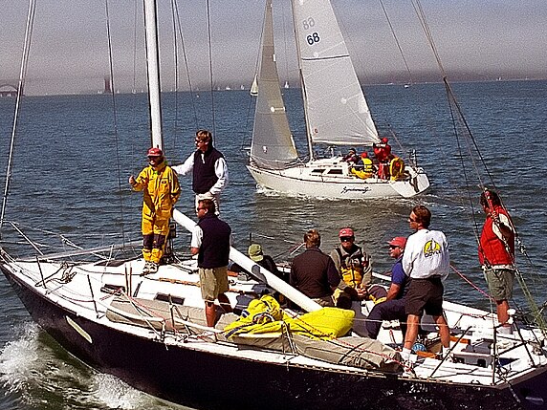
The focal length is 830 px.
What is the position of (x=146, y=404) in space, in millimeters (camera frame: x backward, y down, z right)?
(-12185, 2922, -1852)

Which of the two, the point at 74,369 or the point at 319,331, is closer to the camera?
the point at 319,331

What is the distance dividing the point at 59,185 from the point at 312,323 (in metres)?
29.7

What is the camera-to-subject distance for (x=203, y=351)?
10.9m

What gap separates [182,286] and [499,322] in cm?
474

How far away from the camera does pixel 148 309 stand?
12.0 m

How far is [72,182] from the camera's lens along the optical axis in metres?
39.8

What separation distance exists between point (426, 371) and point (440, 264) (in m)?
1.31

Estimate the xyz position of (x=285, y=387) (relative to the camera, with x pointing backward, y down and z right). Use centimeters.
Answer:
(-1059, 232, 15)

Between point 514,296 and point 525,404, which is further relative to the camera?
point 514,296

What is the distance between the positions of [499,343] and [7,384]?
8.05 m

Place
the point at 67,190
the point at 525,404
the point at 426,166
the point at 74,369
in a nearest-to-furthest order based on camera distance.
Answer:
the point at 525,404
the point at 74,369
the point at 67,190
the point at 426,166

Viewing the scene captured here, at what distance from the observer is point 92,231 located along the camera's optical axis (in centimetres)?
2634

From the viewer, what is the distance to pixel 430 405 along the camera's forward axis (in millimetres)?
10047

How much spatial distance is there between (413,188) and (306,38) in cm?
700

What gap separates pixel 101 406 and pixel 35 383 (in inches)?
68.8

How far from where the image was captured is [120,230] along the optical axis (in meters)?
26.7

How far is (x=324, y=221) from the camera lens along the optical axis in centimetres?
2801

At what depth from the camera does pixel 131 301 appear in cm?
1209

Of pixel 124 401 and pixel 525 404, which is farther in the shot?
pixel 124 401

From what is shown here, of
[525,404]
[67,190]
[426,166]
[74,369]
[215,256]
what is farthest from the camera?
[426,166]

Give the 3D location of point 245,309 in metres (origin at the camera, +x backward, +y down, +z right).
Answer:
(-11.95, 1.49, -0.40)

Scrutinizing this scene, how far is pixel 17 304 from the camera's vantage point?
18.4 meters
